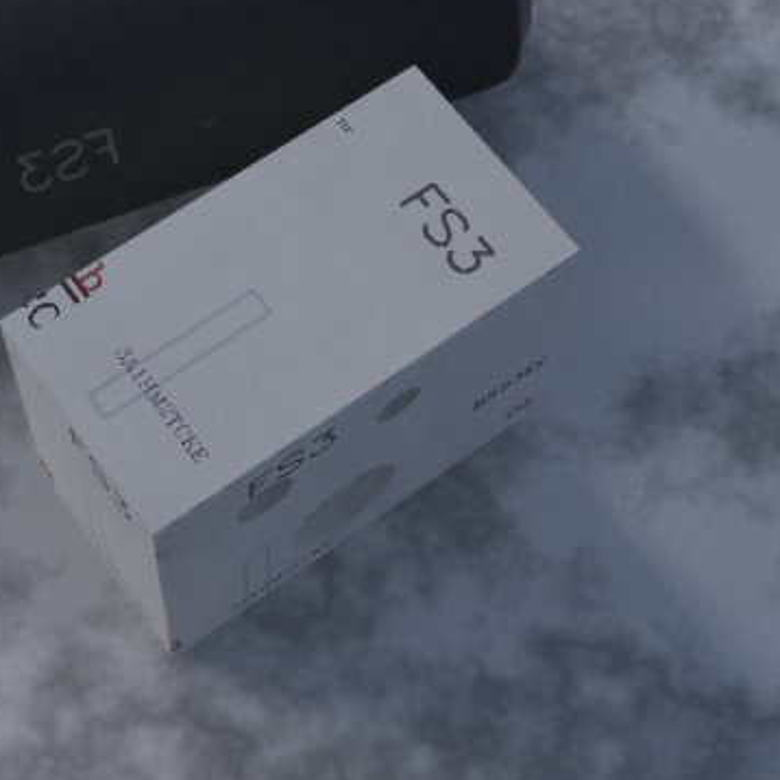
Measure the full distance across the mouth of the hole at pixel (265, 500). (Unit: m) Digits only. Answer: 0.010
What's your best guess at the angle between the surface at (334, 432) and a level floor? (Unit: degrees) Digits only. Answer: 89
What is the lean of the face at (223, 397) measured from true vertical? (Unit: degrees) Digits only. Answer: 90
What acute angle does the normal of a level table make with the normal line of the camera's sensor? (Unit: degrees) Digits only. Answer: 24
